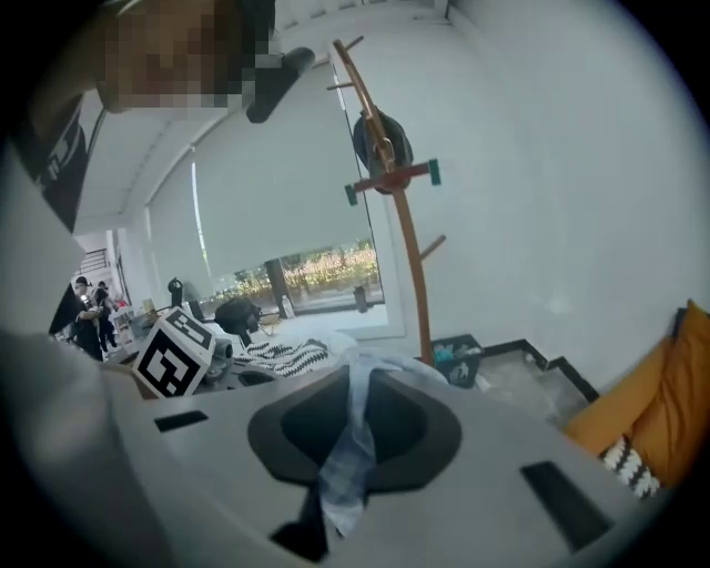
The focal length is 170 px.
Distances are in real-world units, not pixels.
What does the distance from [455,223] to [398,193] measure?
1.851 ft

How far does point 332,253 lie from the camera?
1294 millimetres

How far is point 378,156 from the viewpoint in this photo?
38.5 centimetres

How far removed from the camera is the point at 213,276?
148.2 centimetres

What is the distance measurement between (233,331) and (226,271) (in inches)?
23.13

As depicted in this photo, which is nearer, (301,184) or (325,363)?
(325,363)

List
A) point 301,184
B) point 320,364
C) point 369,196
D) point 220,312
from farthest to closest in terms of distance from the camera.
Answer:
point 220,312, point 301,184, point 369,196, point 320,364

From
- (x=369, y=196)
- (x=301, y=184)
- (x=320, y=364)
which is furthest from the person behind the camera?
(x=301, y=184)

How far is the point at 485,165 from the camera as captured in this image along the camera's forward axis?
65.2 cm

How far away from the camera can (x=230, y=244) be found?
4.362 feet

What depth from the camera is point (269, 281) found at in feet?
4.780

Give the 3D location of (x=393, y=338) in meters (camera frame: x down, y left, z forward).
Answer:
(0.322, -0.238, 1.021)

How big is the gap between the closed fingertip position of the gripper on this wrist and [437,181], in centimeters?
41.9

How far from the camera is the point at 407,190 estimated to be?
0.785 metres

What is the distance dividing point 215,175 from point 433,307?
2.205m

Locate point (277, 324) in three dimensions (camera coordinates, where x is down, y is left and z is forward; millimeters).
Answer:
(314, 659, 1349)

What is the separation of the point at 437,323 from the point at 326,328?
2.293 feet

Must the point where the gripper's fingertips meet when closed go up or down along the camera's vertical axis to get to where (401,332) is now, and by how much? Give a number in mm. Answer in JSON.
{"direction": "down", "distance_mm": 218}

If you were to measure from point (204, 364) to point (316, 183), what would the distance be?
1226mm

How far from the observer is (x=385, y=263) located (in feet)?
2.966

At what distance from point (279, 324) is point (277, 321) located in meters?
0.068

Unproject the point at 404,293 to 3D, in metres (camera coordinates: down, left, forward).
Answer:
(0.033, -0.276, 0.929)

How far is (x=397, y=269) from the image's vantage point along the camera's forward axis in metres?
0.901

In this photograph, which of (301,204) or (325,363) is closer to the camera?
(325,363)

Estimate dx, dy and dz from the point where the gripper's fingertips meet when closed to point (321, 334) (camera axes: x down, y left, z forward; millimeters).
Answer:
(221, 193, 853)

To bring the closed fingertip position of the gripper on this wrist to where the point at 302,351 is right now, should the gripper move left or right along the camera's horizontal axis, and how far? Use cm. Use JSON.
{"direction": "left", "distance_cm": 26.6}
